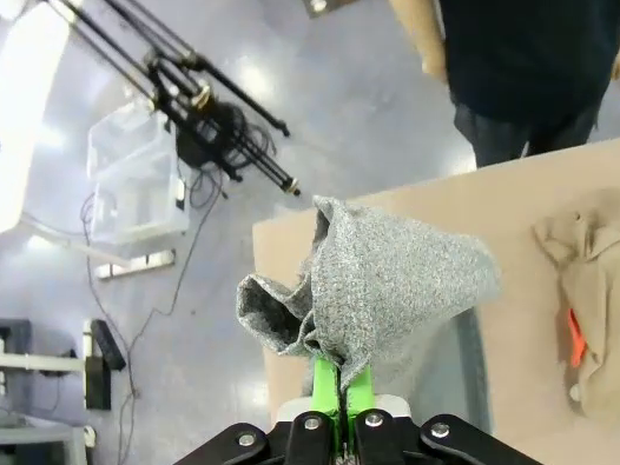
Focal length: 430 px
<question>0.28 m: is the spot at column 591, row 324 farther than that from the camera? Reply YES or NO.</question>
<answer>YES</answer>
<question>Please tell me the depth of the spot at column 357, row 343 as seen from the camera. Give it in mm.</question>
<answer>127 mm</answer>
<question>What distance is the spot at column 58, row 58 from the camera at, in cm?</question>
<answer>128.2 cm</answer>
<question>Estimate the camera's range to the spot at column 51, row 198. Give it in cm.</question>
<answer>246.9 cm</answer>
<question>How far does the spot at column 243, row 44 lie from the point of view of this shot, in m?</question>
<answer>2.138 m</answer>
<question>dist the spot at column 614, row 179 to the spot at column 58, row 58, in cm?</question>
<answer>167.8 cm</answer>
